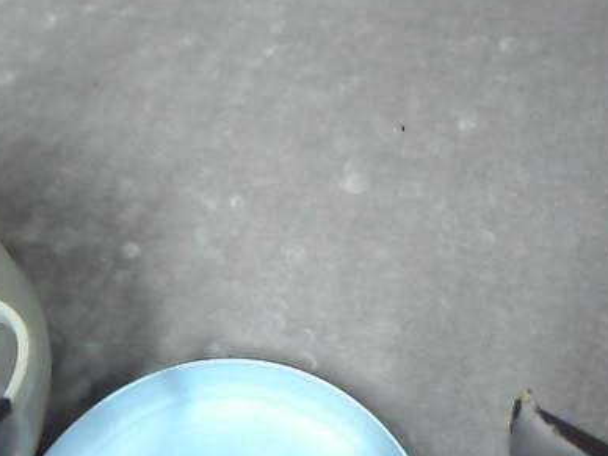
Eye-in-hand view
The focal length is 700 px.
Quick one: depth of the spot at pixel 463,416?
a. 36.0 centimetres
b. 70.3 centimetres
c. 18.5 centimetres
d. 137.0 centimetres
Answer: a. 36.0 centimetres
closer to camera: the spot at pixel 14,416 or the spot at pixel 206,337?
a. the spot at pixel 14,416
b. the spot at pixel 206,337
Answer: a. the spot at pixel 14,416
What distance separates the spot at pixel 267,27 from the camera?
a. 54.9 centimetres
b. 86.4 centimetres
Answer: a. 54.9 centimetres
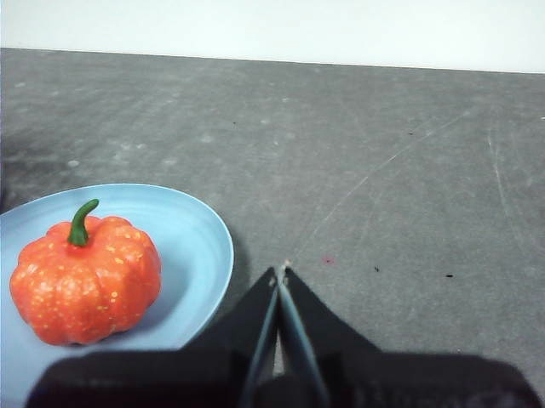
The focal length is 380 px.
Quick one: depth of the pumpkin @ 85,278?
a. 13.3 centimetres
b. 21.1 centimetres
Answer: b. 21.1 centimetres
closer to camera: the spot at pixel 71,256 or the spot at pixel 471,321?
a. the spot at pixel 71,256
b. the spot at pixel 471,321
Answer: a. the spot at pixel 71,256
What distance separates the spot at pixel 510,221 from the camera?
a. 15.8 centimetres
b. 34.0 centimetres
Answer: b. 34.0 centimetres
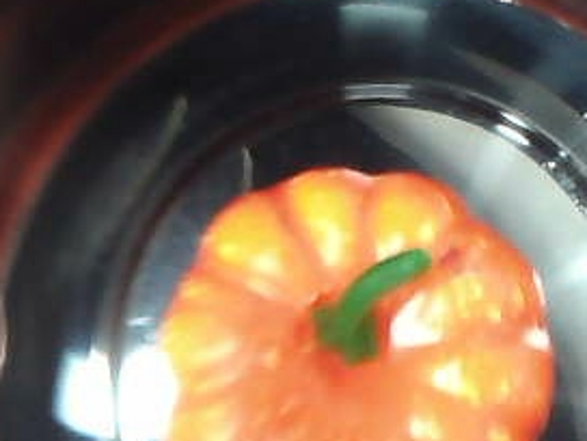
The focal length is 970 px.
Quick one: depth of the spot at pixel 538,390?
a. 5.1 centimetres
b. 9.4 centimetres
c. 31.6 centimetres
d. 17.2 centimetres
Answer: d. 17.2 centimetres
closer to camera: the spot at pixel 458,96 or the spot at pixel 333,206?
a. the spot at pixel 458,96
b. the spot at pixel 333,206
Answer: b. the spot at pixel 333,206
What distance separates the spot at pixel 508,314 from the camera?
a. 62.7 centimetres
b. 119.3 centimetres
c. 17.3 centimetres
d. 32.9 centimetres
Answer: c. 17.3 centimetres
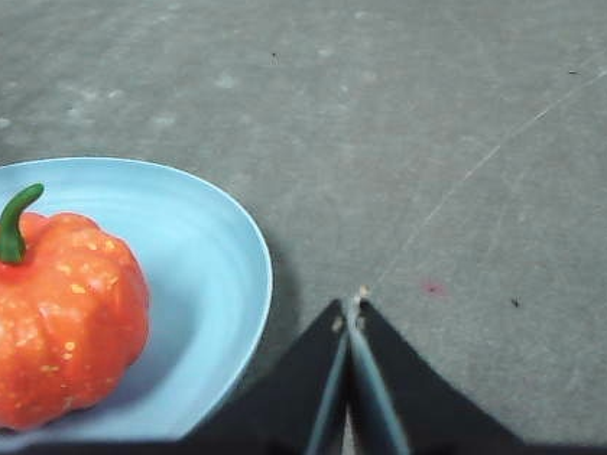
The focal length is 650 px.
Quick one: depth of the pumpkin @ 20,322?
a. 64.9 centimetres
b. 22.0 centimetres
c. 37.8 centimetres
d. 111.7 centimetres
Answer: b. 22.0 centimetres
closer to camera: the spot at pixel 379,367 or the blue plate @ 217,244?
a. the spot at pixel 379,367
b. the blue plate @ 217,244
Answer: a. the spot at pixel 379,367
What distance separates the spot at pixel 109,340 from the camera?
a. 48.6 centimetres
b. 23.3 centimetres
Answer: b. 23.3 centimetres
